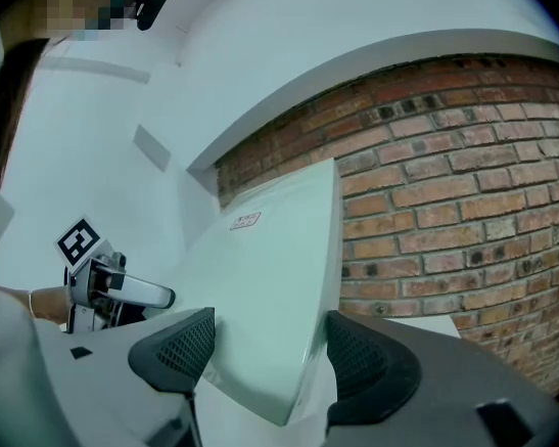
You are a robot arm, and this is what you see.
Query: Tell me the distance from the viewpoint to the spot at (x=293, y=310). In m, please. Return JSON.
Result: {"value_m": 0.079}
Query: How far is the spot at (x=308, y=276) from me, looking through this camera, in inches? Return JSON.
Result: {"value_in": 3.6}
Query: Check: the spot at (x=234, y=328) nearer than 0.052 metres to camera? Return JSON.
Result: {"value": false}
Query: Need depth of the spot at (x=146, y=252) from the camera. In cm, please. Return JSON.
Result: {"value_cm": 51.6}
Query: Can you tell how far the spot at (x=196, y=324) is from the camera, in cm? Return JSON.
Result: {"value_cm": 6.5}
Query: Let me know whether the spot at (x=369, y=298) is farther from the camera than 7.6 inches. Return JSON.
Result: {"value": true}
